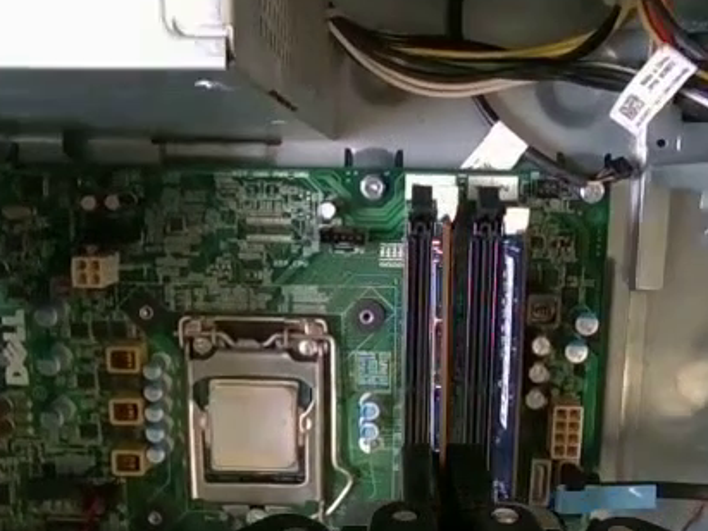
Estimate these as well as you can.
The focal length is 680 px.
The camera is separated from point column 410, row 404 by 9.0 inches.
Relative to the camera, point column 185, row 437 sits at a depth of 9.4 inches.
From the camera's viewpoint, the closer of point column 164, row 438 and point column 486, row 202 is point column 486, row 202.
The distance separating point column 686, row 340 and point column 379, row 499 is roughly 5.0 inches.
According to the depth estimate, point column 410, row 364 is 8.9 inches from the camera.
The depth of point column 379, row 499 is 9.4 inches.
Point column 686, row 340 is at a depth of 9.6 inches.
